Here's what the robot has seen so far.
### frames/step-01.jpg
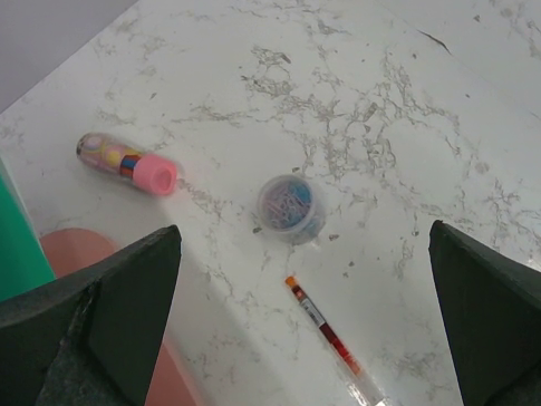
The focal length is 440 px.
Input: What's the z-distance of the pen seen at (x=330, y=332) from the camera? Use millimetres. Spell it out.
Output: Four hundred twenty-one millimetres.
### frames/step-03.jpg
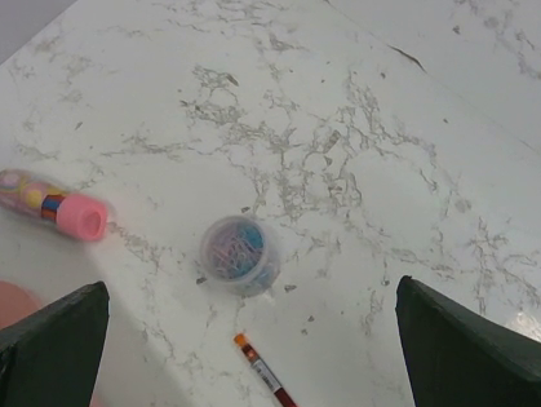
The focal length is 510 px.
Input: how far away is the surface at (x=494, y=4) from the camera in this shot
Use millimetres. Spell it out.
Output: Five hundred eleven millimetres.
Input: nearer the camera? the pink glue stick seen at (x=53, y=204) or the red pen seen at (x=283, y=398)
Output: The red pen.
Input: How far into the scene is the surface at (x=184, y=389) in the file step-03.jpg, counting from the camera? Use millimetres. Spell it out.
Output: Four hundred thirty-five millimetres.
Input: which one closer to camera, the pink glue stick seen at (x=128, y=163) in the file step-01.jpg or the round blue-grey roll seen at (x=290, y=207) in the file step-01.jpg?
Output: The round blue-grey roll.
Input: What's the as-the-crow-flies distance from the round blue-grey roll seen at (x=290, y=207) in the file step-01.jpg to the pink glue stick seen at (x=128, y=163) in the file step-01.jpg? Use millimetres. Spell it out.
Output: Two hundred ten millimetres.
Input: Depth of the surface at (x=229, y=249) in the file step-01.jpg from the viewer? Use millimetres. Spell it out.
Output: Four hundred eighty-seven millimetres.
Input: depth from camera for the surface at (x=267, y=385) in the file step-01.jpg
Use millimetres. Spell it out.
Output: Four hundred thirty millimetres.
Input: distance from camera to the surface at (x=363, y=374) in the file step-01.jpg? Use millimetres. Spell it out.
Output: Four hundred four millimetres.
